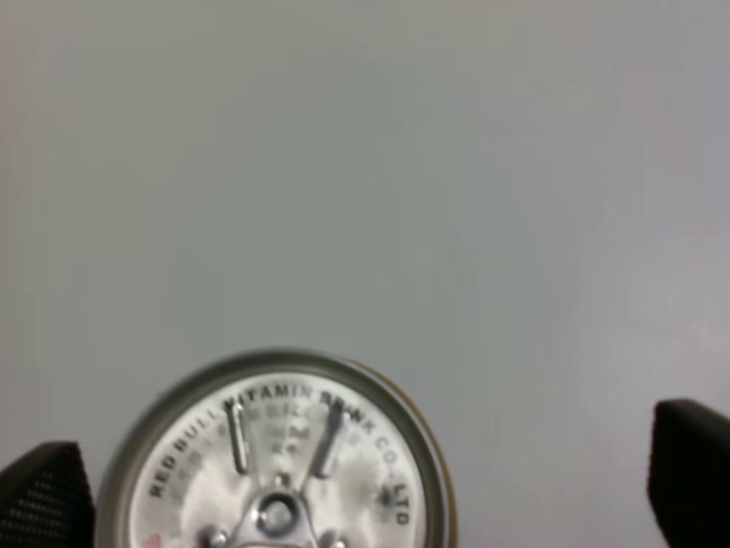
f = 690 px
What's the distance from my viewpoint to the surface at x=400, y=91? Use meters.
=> Roughly 0.23 meters.
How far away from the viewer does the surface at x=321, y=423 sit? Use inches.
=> Roughly 4 inches.
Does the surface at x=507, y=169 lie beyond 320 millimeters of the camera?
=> No.
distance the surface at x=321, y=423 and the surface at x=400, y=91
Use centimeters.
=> Roughly 14 centimeters.
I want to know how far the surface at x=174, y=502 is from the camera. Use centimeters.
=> Roughly 11 centimeters.
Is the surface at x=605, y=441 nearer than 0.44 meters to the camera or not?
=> Yes.
